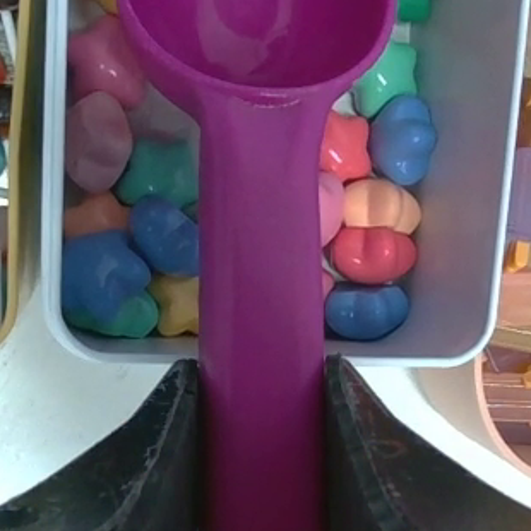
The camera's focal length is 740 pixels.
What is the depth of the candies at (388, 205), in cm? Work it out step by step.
Physical size ~ 2.0 cm
Edge pixels: (345, 200), (420, 209)
Size in the image = sqrt((420 - 345)**2 + (209 - 200)**2) = 76 px
Distance = focal length * physical size / size in the image = 740 * 2.0 / 76 = 19.5 cm
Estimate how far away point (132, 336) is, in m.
0.170
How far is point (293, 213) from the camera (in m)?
0.127
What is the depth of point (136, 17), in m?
0.127
